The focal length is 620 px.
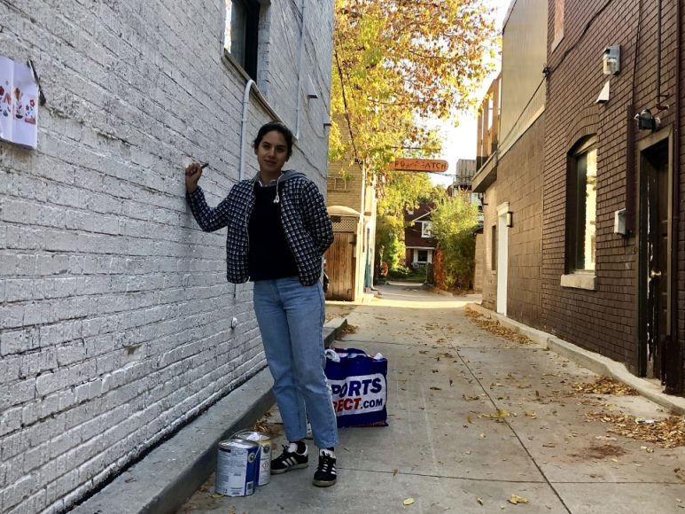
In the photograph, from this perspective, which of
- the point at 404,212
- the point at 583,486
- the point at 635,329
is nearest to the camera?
the point at 583,486

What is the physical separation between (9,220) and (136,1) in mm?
1428

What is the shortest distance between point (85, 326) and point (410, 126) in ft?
54.5

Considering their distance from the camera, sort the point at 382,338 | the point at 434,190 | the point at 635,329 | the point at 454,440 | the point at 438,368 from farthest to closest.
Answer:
1. the point at 434,190
2. the point at 382,338
3. the point at 438,368
4. the point at 635,329
5. the point at 454,440

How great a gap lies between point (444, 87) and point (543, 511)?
13385 mm

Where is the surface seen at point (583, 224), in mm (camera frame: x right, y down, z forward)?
(3296, -442, 8358)

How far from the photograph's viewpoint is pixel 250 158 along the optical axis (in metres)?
5.29

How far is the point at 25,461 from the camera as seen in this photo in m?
2.21

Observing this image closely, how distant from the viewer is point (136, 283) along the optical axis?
309 centimetres

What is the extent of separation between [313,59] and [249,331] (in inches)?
172

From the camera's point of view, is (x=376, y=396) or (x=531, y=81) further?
(x=531, y=81)

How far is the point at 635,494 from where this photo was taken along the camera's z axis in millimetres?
3248

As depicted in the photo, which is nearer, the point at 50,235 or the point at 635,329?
the point at 50,235

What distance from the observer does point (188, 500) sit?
10.1 feet

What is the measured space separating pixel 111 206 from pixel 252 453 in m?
1.42

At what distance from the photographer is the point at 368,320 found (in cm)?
1295

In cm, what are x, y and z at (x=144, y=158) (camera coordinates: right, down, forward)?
(-99, -50, 316)

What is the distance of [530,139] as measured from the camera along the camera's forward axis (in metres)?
11.3

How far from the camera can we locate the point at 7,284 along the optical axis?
2.09 metres

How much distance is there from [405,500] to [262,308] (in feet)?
4.17

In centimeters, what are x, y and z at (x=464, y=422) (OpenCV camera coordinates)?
(95, 128, 477)

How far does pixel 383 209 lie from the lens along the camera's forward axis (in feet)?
123

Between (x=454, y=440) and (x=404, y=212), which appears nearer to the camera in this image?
(x=454, y=440)
